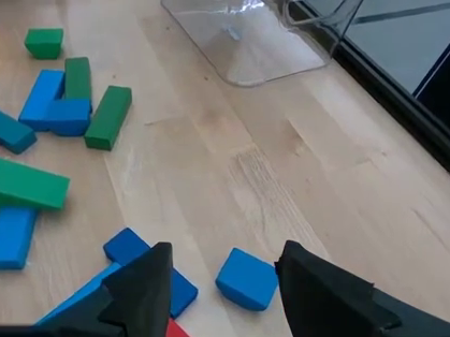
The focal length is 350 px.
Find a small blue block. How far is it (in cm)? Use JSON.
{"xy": [246, 279], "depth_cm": 23.5}
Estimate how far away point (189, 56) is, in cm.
41.4
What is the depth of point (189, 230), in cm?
27.7
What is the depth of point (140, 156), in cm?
31.9
